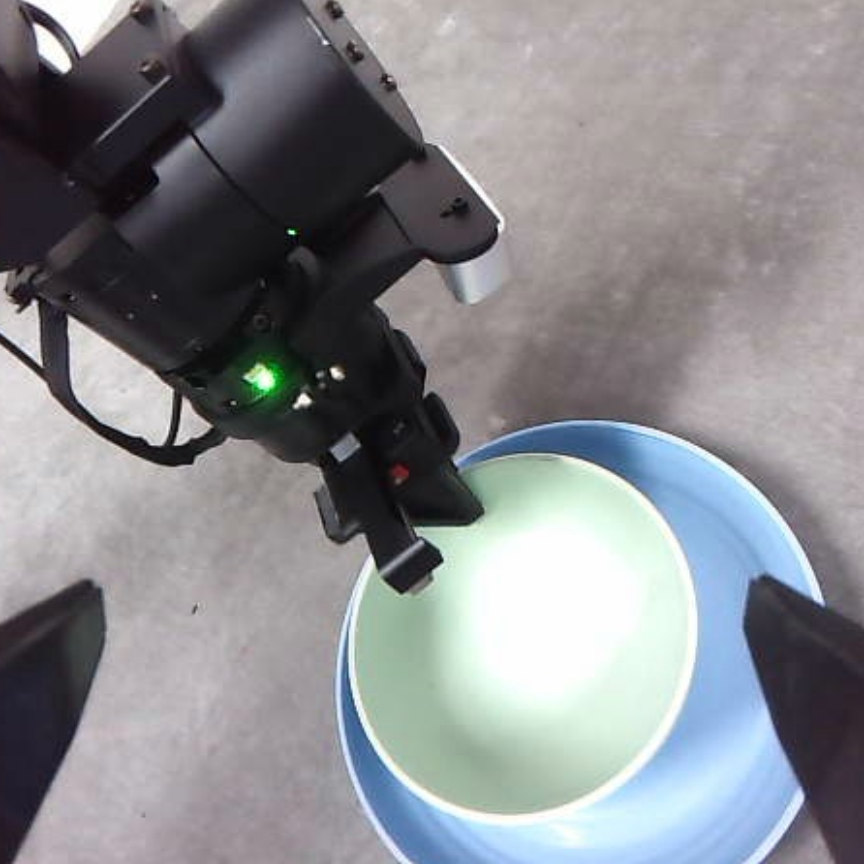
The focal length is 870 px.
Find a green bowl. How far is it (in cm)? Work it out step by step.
Position in the image: (522, 684)
Opposite edges: (392, 771), (661, 518)
Span in the image = √((661 - 392)² + (771 - 518)²) = 369 px
Actual span ≈ 13.3 cm
Distance from the camera = focal length × actual span / span in the image = 870 × 13.3 / 369 = 31.4 cm
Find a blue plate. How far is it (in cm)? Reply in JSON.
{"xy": [715, 797], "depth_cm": 31.4}
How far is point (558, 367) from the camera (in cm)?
44.0
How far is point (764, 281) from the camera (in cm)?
41.3
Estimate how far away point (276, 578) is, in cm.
44.6
